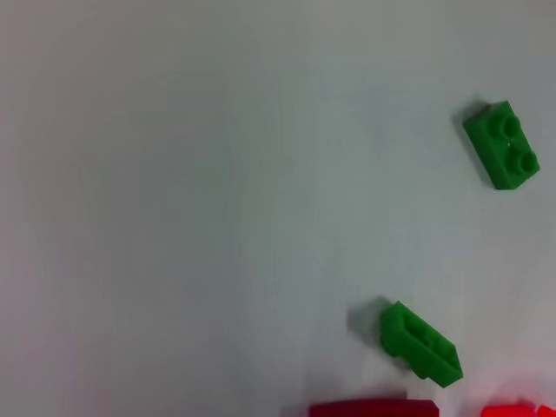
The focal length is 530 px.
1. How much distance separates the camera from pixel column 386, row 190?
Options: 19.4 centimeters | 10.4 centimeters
19.4 centimeters
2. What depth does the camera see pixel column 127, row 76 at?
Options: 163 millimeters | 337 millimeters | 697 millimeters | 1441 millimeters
163 millimeters
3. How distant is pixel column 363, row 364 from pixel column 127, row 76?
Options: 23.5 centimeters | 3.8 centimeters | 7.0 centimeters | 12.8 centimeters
12.8 centimeters
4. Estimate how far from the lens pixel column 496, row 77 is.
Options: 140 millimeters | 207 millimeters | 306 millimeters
207 millimeters
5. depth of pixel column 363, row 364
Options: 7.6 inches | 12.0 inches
7.6 inches
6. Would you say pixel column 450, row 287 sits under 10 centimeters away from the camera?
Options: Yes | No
No
